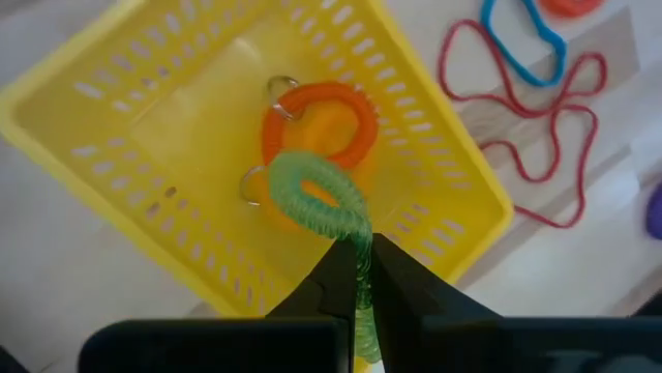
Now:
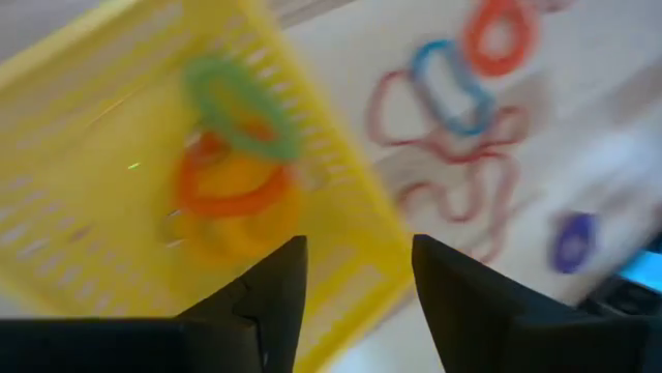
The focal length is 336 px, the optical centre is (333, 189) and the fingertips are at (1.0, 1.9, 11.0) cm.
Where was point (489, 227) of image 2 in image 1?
[570, 188]
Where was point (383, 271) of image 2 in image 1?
[468, 225]
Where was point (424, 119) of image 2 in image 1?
[496, 70]
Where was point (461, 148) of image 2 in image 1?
[536, 101]
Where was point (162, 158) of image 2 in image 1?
[241, 116]
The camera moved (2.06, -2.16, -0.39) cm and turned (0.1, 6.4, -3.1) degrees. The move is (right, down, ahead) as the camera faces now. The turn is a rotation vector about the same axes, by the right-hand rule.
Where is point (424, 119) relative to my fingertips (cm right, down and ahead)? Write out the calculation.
In image 1: (496, 70)
Lens distortion: small
Corrected for the turn = (496, 70) rotated by (-0.1, -6.4, 3.1) degrees = (458, 84)
Disparity in y = 84 - 119 = -35 px
Pixels from centre = 84 - 189 = -105 px
Depth = (focal length * move down - pixels from centre * move ahead) / disparity = (336 * (-2.16) - (-105) * (-0.39)) / (-35) = (-725.76 - 40.95) / (-35) = -766.71 / (-35) = 21.9 cm
Right of the camera = (x - centre x) * depth / focal length = (424 - 333) * 21.9 / 336 = 5.9 cm
Down from the camera = (y - centre y) * depth / focal length = (119 - 189) * 21.9 / 336 = -4.6 cm
From the fingertips = (right, down, depth) - fingertips = (5.9, -4.6, 21.9) - (1.0, 1.9, 11.0) = (4.9, -6.5, 10.9) cm
Between the fingers? no
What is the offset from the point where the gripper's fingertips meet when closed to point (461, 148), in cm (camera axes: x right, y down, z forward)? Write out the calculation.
In image 1: (536, 101)
Lens distortion: small
Corrected for the turn = (536, 101) rotated by (-0.1, -6.4, 3.1) degrees = (492, 116)
Disparity in y = 116 - 148 = -32 px
Pixels from centre = 116 - 189 = -73 px
Depth = (focal length * move down - pixels from centre * move ahead) / disparity = (336 * (-2.16) - (-73) * (-0.39)) / (-32) = (-725.76 - 28.47) / (-32) = -754.23 / (-32) = 23.6 cm
Right of the camera = (x - centre x) * depth / focal length = (461 - 333) * 23.6 / 336 = 9.0 cm
Down from the camera = (y - centre y) * depth / focal length = (148 - 189) * 23.6 / 336 = -2.9 cm
From the fingertips = (right, down, depth) - fingertips = (9.0, -2.9, 23.6) - (1.0, 1.9, 11.0) = (8.0, -4.8, 12.6) cm
Between the fingers? no
